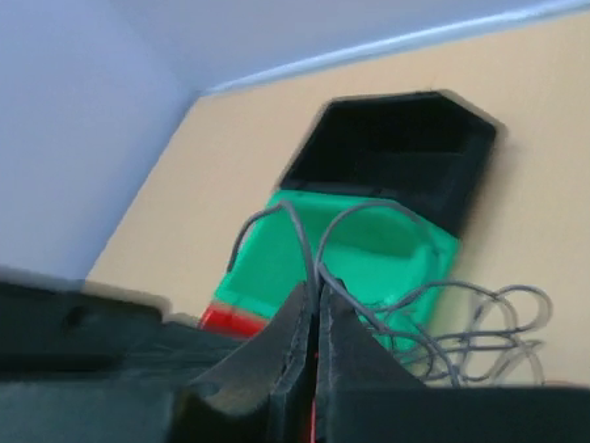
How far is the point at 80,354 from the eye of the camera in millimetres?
177

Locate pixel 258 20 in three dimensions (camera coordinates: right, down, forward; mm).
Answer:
(-53, -299, 776)

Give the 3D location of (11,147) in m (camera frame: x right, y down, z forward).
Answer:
(-0.409, -0.107, 0.782)

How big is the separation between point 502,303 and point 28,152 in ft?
2.323

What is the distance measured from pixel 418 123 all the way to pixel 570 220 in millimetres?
165

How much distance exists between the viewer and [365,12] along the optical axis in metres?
0.677

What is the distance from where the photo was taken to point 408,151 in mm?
521

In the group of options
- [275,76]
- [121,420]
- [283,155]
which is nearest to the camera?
[121,420]

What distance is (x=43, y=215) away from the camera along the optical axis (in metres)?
0.816

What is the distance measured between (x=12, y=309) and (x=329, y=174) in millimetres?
396

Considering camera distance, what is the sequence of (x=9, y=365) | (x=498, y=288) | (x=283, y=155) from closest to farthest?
1. (x=9, y=365)
2. (x=498, y=288)
3. (x=283, y=155)

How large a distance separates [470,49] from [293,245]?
0.318 meters

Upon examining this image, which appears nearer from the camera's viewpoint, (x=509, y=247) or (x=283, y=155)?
(x=509, y=247)

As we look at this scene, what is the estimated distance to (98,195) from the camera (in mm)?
878

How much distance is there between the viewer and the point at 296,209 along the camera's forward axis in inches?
19.29

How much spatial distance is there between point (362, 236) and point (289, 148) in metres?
0.252

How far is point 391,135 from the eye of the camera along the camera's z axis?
0.520 m

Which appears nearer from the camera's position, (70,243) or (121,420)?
(121,420)

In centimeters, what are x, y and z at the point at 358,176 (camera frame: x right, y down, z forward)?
(6.7, -4.7, 54.2)

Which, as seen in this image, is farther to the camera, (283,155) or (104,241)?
(104,241)

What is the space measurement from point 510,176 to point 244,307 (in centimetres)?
26.4

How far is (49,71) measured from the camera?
81.7 centimetres

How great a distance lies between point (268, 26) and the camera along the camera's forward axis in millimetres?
777
